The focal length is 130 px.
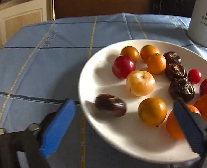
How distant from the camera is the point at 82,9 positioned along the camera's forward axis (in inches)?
36.68

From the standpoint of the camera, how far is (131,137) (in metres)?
0.155

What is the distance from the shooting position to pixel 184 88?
0.173 metres

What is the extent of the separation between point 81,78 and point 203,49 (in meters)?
0.357

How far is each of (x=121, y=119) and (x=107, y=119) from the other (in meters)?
0.019

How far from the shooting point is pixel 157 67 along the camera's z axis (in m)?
0.217

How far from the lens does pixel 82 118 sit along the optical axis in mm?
189

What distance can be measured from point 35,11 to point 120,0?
0.686m

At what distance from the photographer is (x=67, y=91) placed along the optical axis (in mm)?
225

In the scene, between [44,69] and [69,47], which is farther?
[69,47]

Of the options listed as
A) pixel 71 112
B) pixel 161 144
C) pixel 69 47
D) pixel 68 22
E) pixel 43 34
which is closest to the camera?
pixel 71 112

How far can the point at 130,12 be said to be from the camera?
960mm

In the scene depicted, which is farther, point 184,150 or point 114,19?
point 114,19

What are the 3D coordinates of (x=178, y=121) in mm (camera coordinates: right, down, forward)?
(59, 33, 93)

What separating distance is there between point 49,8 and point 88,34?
742mm

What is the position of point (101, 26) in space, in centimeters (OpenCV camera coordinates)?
(-1.0, -18.2, 40.3)

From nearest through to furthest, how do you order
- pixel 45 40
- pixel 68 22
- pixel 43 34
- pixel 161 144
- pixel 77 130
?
pixel 161 144, pixel 77 130, pixel 45 40, pixel 43 34, pixel 68 22

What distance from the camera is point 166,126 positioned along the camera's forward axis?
0.145 m

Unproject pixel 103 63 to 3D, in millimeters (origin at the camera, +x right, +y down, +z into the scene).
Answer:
(1, -37, 240)

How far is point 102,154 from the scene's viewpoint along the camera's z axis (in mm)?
152

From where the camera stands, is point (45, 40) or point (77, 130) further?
point (45, 40)

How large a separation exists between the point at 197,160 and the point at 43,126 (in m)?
0.182

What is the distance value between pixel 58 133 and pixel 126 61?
0.157 m
